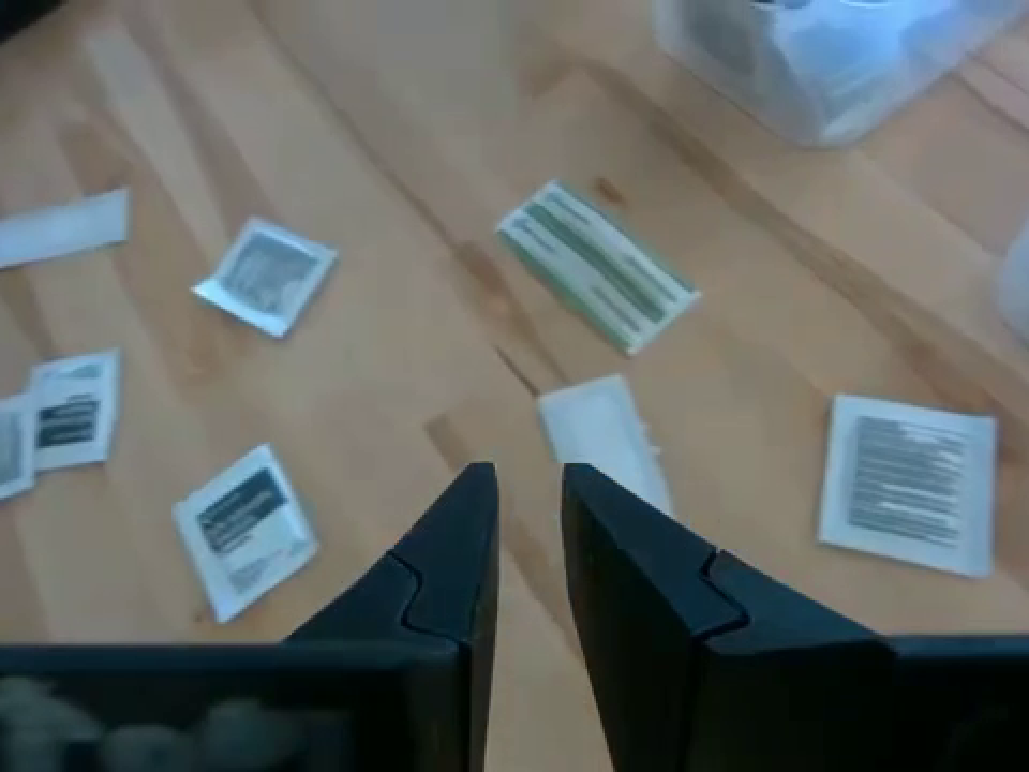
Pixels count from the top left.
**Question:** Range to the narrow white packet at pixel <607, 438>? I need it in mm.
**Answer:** 270 millimetres.

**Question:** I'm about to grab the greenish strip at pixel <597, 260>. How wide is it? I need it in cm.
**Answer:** 3.8 centimetres.

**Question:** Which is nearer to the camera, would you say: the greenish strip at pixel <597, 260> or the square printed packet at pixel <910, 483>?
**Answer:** The square printed packet.

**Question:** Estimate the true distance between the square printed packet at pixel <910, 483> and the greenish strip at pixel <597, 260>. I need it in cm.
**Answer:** 14.4 centimetres.

